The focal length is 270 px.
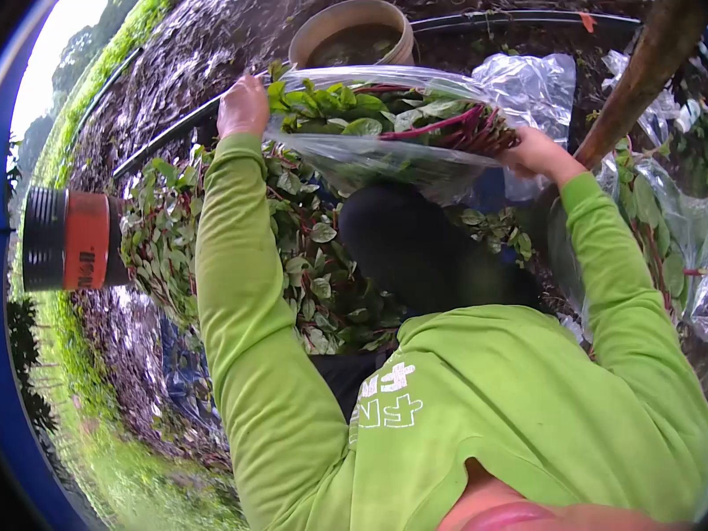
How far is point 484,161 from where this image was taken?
37.2 centimetres

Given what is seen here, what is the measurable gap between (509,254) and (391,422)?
696 mm

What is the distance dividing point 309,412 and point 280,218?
2.185 ft

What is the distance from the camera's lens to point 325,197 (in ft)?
2.875

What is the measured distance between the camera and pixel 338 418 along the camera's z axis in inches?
9.86

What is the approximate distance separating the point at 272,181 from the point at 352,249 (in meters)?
0.484

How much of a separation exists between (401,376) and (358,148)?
30.5 centimetres

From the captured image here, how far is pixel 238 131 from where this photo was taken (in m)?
0.280

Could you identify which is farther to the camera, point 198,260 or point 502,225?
point 502,225

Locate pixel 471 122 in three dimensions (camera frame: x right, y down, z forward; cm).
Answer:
(16.1, -20.2, 31.7)

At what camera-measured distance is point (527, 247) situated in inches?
27.15

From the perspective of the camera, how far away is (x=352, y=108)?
406 millimetres

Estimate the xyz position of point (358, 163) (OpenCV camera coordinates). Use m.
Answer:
(0.005, -0.155, 0.393)

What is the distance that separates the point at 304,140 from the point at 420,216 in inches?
14.09

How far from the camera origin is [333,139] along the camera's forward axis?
1.193 ft

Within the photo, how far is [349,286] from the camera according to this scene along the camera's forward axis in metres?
0.722

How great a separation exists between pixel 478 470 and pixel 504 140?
40.5cm

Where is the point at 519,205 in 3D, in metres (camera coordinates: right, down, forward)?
(0.498, -0.183, 0.697)

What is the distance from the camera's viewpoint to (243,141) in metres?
0.280
